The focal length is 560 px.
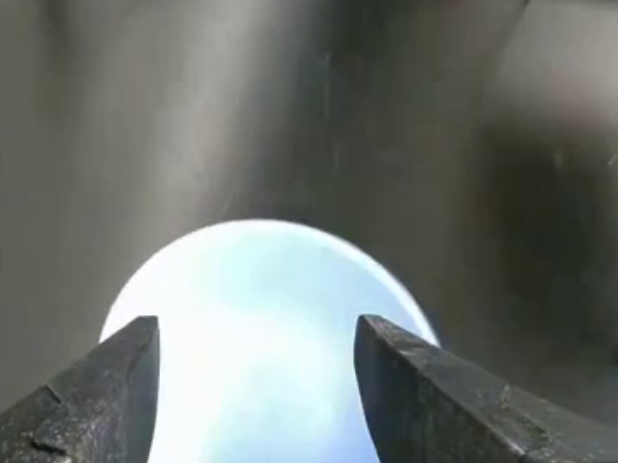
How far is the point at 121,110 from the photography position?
39.1 cm

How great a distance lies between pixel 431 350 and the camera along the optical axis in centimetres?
9.2

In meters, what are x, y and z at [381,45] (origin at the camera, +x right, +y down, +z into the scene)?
(0.060, -0.160, 0.504)

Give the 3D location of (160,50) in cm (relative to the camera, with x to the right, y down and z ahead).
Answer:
(-11.9, -14.4, 43.8)

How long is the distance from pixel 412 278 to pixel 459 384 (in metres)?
0.292

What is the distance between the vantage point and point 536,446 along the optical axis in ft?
0.213

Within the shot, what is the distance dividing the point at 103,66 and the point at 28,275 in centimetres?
18.9

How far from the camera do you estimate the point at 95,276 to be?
1.025 feet

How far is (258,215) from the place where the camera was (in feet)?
1.206

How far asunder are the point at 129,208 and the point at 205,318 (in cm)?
10.4

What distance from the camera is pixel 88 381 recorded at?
7.1 cm

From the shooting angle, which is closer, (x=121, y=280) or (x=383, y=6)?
(x=121, y=280)

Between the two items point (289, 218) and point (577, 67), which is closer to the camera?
point (289, 218)

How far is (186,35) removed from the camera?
0.454m

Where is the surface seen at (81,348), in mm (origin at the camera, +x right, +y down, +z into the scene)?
(-123, 64, 286)

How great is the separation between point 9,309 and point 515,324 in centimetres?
30.2

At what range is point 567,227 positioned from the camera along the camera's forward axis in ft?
1.404

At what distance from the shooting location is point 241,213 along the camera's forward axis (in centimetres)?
36.4

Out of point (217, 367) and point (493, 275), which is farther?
point (493, 275)

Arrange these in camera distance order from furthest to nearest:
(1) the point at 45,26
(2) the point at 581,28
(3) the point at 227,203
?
(2) the point at 581,28, (1) the point at 45,26, (3) the point at 227,203

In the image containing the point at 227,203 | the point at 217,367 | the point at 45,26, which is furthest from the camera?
the point at 45,26

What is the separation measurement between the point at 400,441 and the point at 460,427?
18 millimetres

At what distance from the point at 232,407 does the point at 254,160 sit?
6.98 inches
